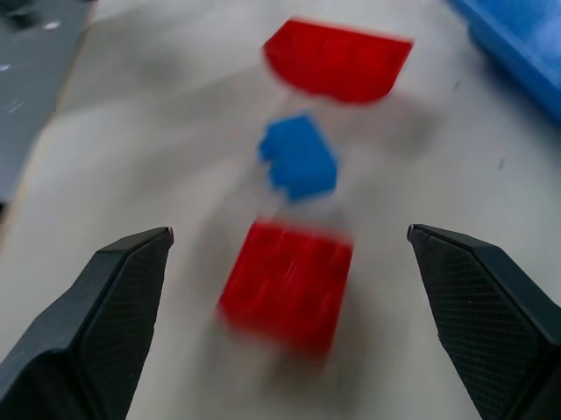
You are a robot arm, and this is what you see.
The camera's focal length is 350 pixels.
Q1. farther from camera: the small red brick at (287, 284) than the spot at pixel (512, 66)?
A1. No

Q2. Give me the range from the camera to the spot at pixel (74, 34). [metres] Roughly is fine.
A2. 0.22

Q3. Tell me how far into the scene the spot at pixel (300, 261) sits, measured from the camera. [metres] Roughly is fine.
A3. 0.10

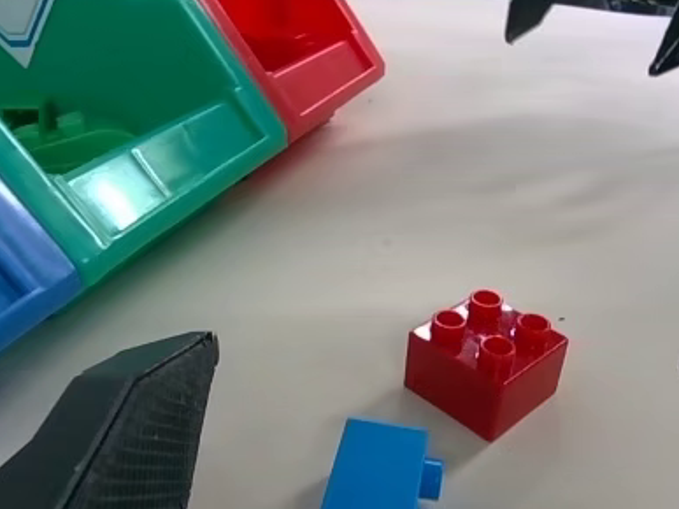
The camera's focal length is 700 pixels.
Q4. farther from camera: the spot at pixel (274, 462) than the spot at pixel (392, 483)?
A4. Yes

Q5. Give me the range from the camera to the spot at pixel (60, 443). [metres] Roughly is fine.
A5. 0.07

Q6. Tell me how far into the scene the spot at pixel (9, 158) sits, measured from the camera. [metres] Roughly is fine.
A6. 0.19

